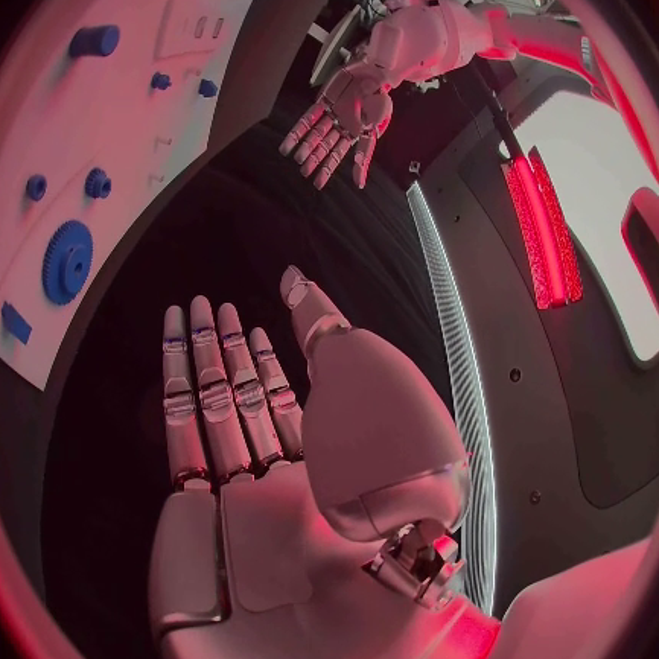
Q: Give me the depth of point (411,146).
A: In this image, the depth of point (411,146) is roughly 2.16 m.
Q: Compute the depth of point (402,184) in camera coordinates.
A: In this image, the depth of point (402,184) is roughly 2.44 m.
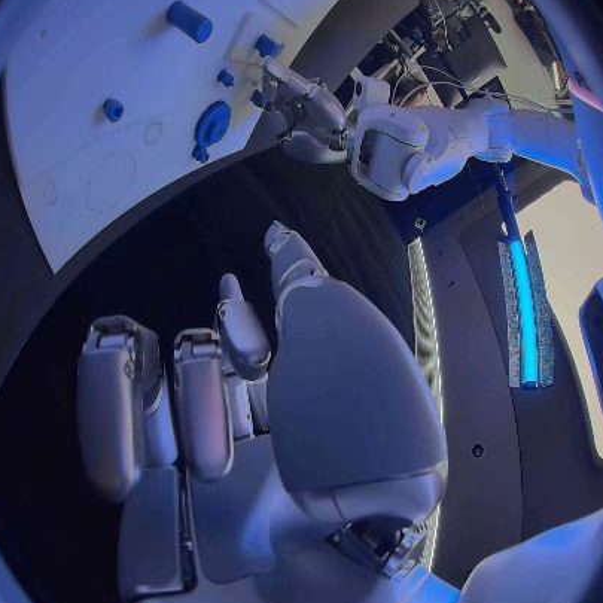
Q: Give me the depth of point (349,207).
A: In this image, the depth of point (349,207) is roughly 1.47 m.
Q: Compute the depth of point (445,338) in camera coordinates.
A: In this image, the depth of point (445,338) is roughly 1.38 m.
